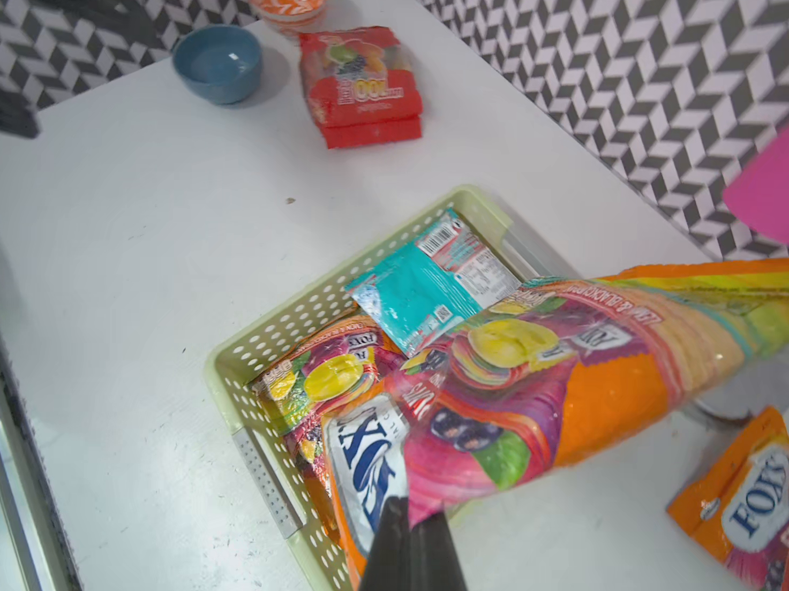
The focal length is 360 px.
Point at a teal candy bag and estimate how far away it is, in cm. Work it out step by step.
Pixel: (443, 277)
Opposite edges: (380, 325), (486, 246)
Apparent span = √((486 - 380)² + (325 - 246)²) = 132 px
True span ≈ 13.1 cm
Depth = focal length × true span / apparent span = 360 × 13.1 / 132 = 35.7 cm
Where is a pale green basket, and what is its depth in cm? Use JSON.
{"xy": [257, 346], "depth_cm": 32.9}
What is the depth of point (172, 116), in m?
0.509
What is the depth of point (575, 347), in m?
0.108
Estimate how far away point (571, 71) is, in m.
0.458
